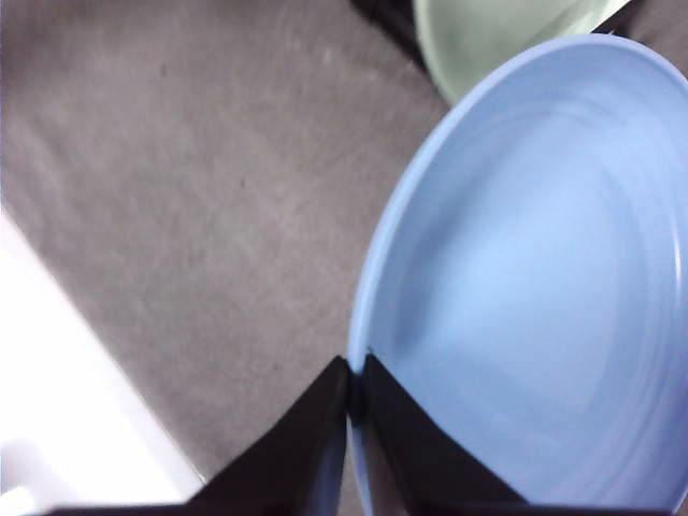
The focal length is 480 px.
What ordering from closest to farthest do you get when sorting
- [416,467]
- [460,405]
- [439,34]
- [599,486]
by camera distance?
[416,467] → [460,405] → [599,486] → [439,34]

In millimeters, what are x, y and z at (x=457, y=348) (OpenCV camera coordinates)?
(33, 29, 154)

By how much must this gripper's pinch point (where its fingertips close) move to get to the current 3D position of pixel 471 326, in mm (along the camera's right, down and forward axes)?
(37, -7, 33)

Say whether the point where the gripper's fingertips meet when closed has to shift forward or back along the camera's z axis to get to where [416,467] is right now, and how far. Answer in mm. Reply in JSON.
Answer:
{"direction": "back", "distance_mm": 49}

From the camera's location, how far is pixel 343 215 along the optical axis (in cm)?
34.6

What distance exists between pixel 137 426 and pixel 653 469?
0.287 m

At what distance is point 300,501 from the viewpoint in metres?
0.068

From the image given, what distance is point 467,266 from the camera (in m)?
0.153

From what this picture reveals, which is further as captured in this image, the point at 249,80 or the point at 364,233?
the point at 249,80

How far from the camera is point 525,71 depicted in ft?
0.425

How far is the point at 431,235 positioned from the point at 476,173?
23 millimetres

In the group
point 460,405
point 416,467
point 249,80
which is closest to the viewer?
point 416,467

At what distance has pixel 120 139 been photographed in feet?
1.167

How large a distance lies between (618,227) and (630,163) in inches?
0.88

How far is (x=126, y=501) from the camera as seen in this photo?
30.7cm

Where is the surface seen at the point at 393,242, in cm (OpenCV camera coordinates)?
(1.1, -0.4, 12.8)

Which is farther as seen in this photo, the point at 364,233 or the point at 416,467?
the point at 364,233

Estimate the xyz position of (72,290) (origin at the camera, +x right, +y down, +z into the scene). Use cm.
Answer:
(-19.1, 2.3, 33.3)

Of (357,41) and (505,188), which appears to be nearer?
(505,188)

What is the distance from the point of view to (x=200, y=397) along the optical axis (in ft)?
1.051

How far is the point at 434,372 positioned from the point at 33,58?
0.392m

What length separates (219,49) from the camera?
37.2cm

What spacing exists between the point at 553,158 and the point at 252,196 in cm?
23.5

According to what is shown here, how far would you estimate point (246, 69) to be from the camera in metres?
0.369

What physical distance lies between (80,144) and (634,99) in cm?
35.1

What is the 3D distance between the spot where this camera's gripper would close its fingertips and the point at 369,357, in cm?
0.8

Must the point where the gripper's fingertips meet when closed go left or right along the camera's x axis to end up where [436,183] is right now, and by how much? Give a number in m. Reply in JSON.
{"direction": "right", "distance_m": 0.022}
